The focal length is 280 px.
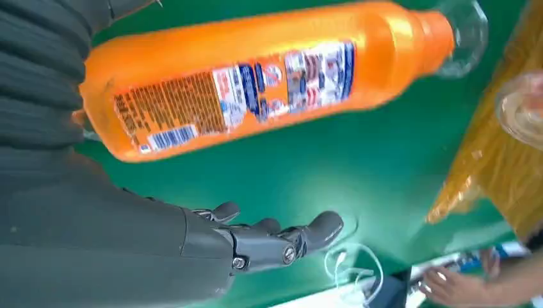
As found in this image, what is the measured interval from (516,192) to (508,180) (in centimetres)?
1.6

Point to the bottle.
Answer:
(256,84)

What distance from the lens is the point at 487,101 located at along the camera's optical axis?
32.2cm

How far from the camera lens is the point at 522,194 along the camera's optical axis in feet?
1.084

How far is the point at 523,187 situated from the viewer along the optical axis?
329mm

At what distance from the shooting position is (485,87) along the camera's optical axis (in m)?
0.311

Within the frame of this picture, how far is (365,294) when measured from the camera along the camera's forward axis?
665 mm

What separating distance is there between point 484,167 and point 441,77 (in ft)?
0.584

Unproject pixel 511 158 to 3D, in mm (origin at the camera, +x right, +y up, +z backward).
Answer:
(294, -3, -335)

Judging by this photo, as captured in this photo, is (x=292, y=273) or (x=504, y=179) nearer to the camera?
(x=504, y=179)

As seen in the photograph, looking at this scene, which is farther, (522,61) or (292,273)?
(292,273)

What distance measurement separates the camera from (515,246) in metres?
0.703

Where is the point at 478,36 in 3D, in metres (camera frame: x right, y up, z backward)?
(0.199, 0.114, -0.263)

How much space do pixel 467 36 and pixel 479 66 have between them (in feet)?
0.155

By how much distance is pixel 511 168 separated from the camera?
0.339 meters

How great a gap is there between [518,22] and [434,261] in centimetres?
56.1

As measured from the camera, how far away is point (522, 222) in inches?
13.38
